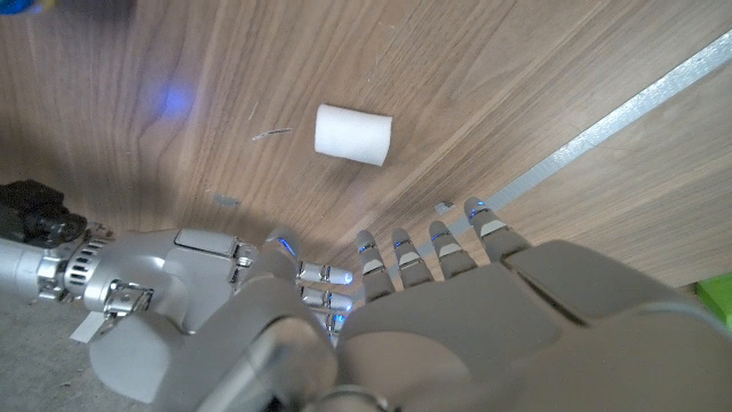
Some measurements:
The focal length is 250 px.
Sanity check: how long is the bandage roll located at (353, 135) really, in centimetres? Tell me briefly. From one end to the other, the bandage roll located at (353, 135) is roughly 5.4 centimetres.
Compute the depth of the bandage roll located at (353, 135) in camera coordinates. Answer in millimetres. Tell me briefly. In this image, the depth of the bandage roll located at (353, 135) is roughly 180 millimetres.
